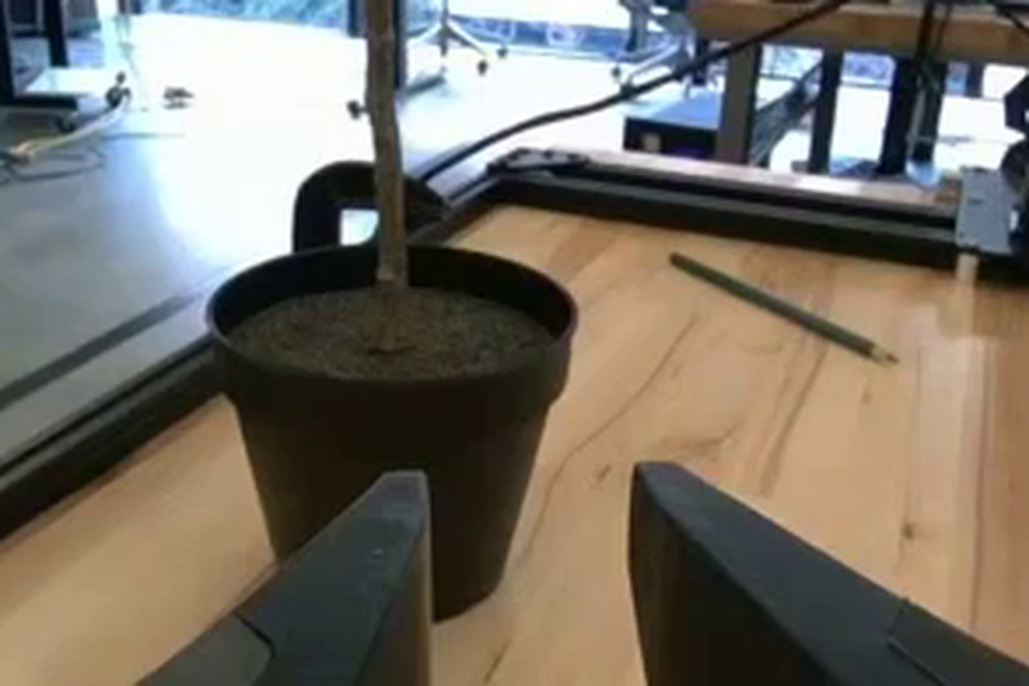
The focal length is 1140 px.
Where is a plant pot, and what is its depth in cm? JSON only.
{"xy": [334, 428], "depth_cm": 33.2}
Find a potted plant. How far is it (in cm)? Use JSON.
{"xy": [390, 341], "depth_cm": 38.1}
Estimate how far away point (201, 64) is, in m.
5.114
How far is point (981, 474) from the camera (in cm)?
47.5
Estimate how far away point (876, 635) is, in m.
0.070
